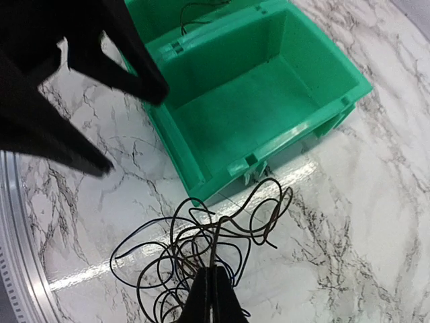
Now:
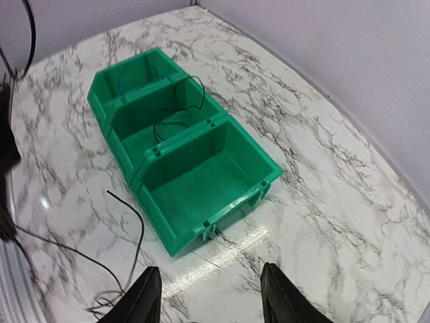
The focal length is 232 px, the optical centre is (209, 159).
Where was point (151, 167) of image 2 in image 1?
[170, 70]
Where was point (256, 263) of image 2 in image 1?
[317, 223]
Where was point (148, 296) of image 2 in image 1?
on the gripper
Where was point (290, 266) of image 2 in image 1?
[361, 231]
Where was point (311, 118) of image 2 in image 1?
[390, 33]
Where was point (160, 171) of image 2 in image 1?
[186, 78]
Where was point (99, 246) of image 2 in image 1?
[104, 185]
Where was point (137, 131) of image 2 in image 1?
[161, 34]
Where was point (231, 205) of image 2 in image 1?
[294, 131]
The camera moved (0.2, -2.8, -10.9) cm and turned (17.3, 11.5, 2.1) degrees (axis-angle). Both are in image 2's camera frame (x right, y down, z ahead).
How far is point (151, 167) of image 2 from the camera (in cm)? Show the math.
In image 1: (170, 70)
Lens distortion: too large to triangulate
Depth ≈ 30.7 cm
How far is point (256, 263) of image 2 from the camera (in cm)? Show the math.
In image 1: (317, 223)
Lens distortion: too large to triangulate
Depth ≈ 30.6 cm
